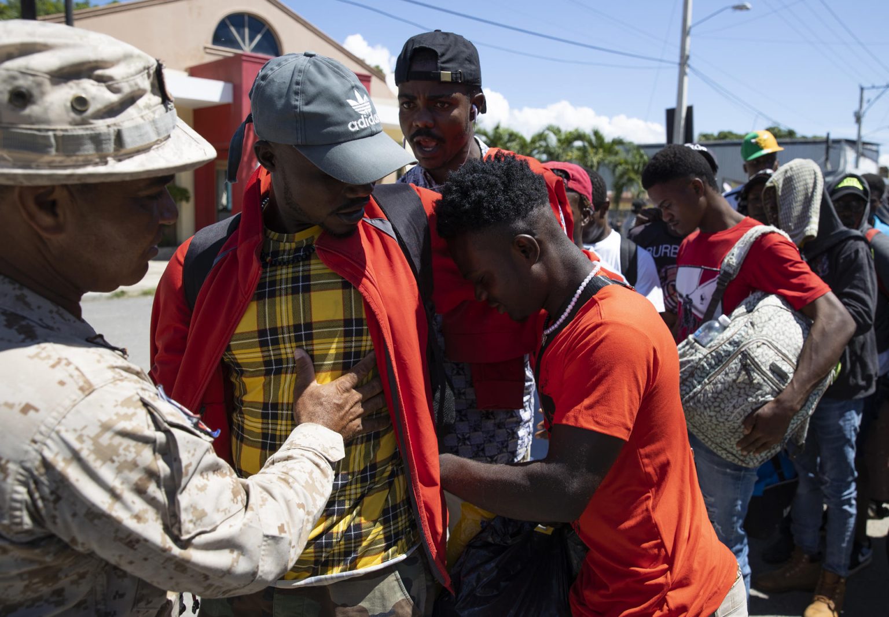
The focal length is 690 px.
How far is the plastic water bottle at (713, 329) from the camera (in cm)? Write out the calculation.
Edge pixels: (697, 343), (727, 316)
Real size ≈ 17.4 cm
Size in the image = sqrt((727 - 697)^2 + (343 - 316)^2) = 40 px
Distance = focal length * real size / size in the image = 690 * 17.4 / 40 = 300.1 cm
